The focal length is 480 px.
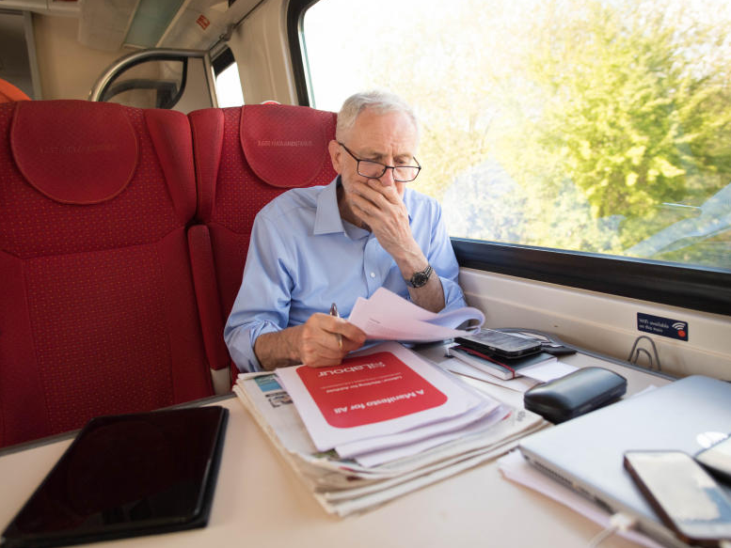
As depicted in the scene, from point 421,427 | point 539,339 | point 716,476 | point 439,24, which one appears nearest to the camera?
point 716,476

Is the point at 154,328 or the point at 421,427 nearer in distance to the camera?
the point at 421,427

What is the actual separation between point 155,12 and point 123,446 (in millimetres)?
3632

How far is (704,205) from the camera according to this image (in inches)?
41.2

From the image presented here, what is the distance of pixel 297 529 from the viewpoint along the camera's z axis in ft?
1.84

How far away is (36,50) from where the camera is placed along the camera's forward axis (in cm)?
387

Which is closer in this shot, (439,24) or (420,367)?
(420,367)

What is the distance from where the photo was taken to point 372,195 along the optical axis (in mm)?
1368

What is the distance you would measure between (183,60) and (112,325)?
3268 mm

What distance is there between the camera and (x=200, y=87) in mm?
4012

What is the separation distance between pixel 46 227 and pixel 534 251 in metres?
1.36

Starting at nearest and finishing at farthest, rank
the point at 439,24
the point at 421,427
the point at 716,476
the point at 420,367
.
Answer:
the point at 716,476
the point at 421,427
the point at 420,367
the point at 439,24

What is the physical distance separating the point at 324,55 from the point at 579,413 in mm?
2359

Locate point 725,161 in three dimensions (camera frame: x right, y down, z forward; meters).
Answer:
(0.75, -0.23, 1.00)

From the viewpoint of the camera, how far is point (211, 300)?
4.84 ft

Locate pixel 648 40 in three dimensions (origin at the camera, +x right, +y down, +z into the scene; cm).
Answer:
(66, -54, 111)

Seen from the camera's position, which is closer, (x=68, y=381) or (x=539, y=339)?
(x=539, y=339)

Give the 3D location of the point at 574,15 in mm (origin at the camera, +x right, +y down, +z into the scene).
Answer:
(559, -692, 1288)

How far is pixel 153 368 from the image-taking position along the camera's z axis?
146 cm

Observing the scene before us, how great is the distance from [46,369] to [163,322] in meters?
0.31

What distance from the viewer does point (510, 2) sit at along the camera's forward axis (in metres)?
1.49

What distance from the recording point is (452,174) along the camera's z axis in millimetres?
1819

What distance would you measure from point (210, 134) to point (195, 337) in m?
0.64
